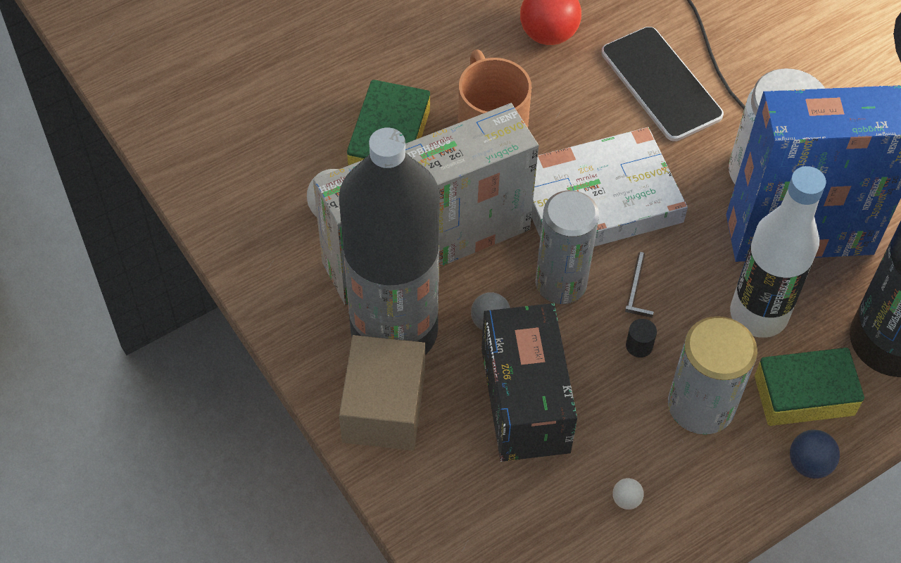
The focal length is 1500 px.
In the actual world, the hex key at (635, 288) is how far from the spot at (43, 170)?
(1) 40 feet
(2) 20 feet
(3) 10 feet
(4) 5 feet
(4)
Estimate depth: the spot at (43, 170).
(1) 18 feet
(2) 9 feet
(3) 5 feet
(2)
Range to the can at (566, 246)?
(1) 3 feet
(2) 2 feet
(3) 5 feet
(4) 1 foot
(3)
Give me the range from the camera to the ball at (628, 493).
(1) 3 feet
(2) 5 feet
(2)
